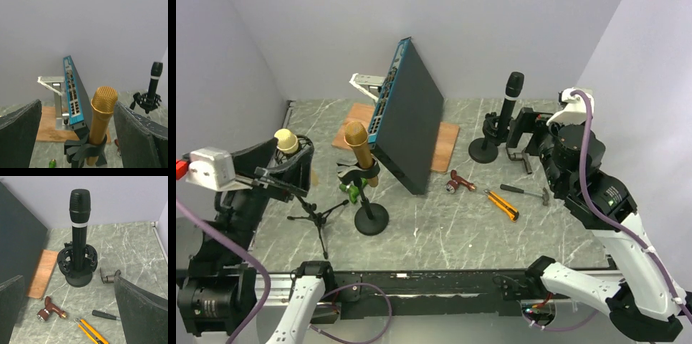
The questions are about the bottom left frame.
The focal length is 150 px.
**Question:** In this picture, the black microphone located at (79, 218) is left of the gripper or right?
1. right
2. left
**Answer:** 1. right

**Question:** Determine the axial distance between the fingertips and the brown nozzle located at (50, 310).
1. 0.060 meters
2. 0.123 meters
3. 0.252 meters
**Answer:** 2. 0.123 meters

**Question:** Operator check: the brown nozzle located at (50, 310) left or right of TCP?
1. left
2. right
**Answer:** 1. left

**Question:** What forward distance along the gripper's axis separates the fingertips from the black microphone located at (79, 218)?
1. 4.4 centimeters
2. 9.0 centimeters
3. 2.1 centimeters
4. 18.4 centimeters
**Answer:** 4. 18.4 centimeters

